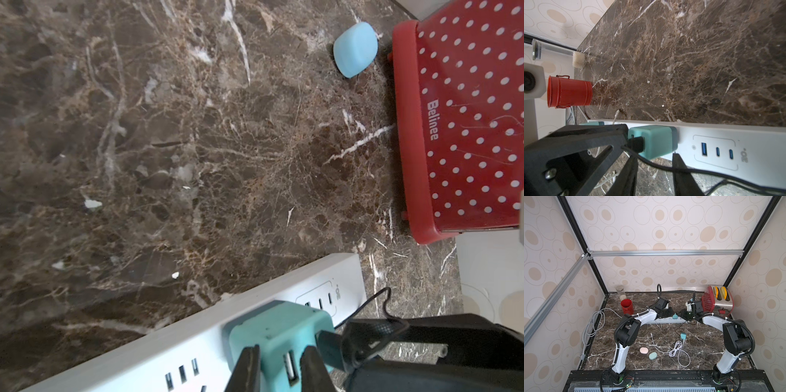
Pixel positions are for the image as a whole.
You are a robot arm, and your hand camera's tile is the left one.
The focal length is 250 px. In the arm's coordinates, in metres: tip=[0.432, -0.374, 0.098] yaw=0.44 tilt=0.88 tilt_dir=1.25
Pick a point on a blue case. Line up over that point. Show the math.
Blue case: at (354, 49)
Spot straight below the gripper: (267, 353)
Gap right in the picture ≈ 0.143 m
Gap up in the picture ≈ 0.230 m
Picture right, in the arm's axes = (cos(yaw), sin(yaw)) = (cos(0.44), sin(0.44)) = (0.905, 0.426)
Picture up, in the arm's axes = (-sin(yaw), cos(yaw)) = (-0.426, 0.905)
Move = gap right * picture right + gap up * picture up = 0.143 * (0.905, 0.426) + 0.230 * (-0.426, 0.905) = (0.031, 0.269) m
New position = tip + move = (0.432, -0.374) + (0.031, 0.269) = (0.463, -0.105) m
Distance to move = sqrt(0.031^2 + 0.269^2) = 0.271 m
Lined up before moving (within 0.02 m)? 0.271 >= 0.02, so no
